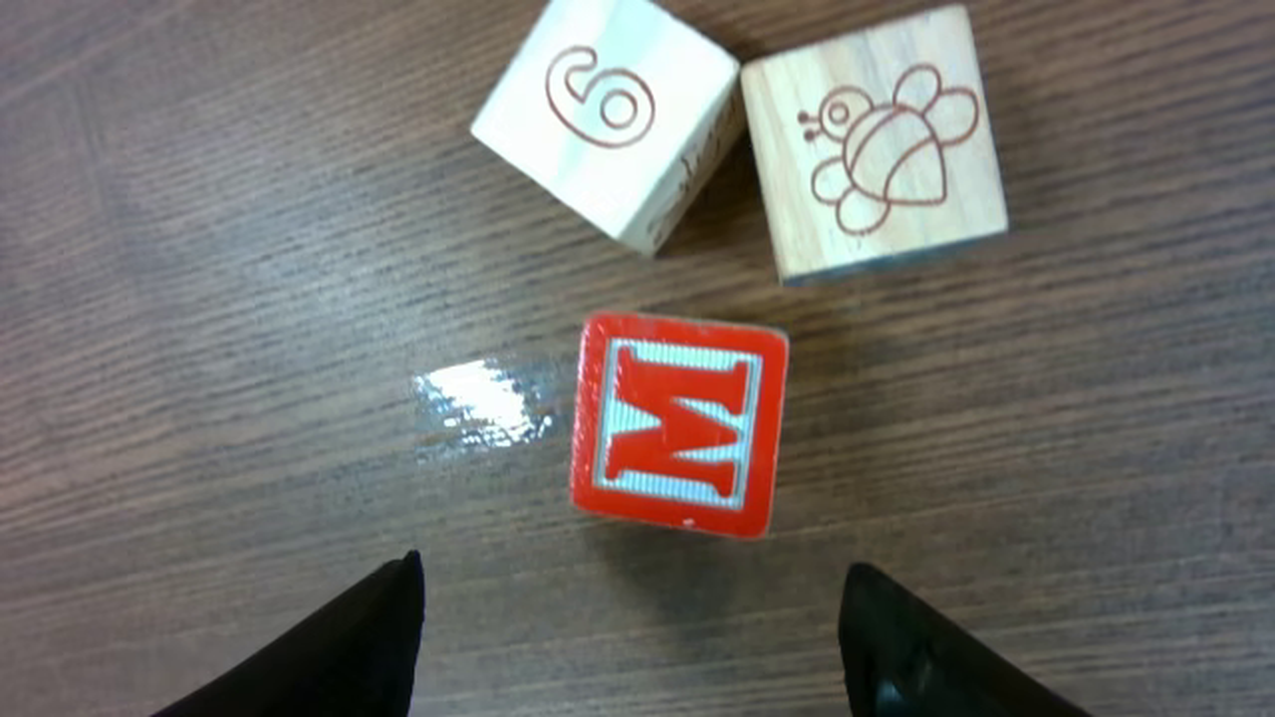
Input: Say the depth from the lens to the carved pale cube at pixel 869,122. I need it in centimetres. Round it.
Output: About 9 cm
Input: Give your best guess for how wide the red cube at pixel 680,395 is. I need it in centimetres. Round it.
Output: About 3 cm
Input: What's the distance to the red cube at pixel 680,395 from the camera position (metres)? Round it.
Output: About 0.09 m
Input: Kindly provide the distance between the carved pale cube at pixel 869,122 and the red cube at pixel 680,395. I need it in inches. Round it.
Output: About 2 in
